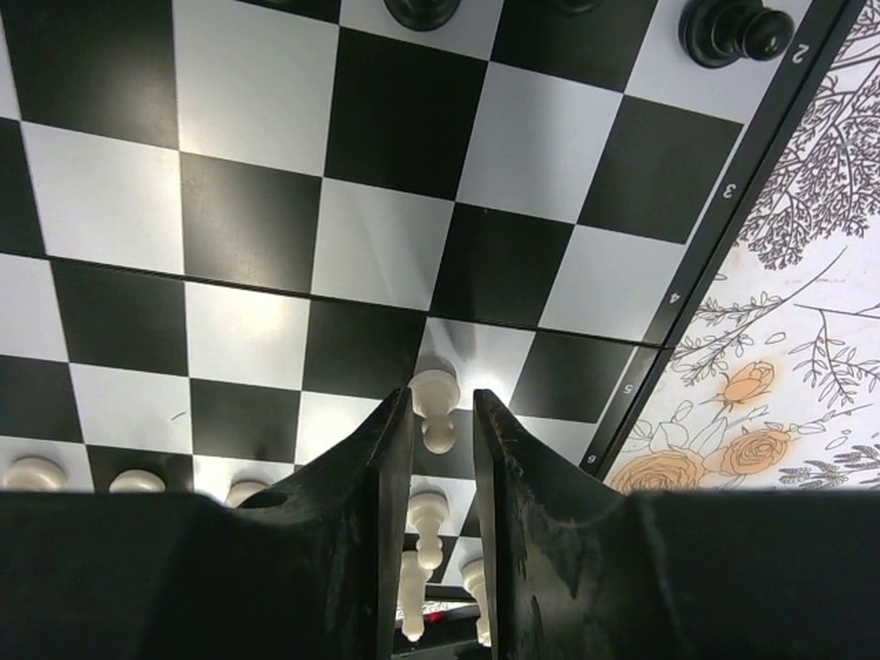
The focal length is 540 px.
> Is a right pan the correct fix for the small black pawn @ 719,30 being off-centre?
yes
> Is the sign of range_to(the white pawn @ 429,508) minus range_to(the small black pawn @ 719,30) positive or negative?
positive
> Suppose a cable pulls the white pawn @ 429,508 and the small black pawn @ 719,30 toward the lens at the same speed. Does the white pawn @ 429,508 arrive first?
no
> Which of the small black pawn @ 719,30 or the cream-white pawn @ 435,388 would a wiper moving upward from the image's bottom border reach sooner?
the cream-white pawn
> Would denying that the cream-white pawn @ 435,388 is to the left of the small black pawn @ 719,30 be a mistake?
yes
